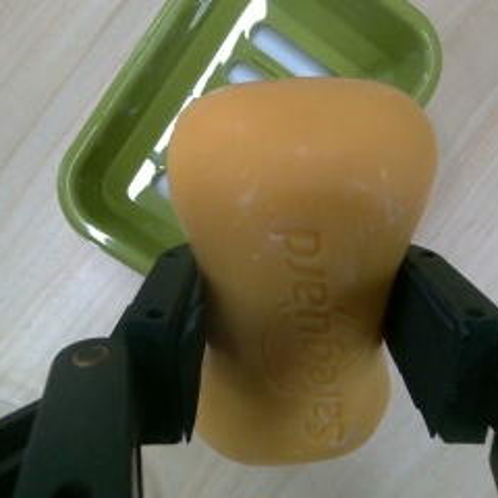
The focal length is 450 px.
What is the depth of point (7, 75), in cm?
17.5
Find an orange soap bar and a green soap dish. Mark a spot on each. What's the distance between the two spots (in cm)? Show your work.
Orange soap bar: pixel (303, 154), depth ≈ 7.1 cm
Green soap dish: pixel (218, 42), depth ≈ 17.2 cm
Gap in the image plane ≈ 6.8 cm
Depth gap = 17.2 - 7.1 = 10.1 cm
Total distance = sqrt(gap in the image plane^2 + depth gap^2) = sqrt(6.8^2 + 10.1^2) = 12.2 cm
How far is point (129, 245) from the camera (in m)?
0.151
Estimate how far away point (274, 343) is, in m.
0.086
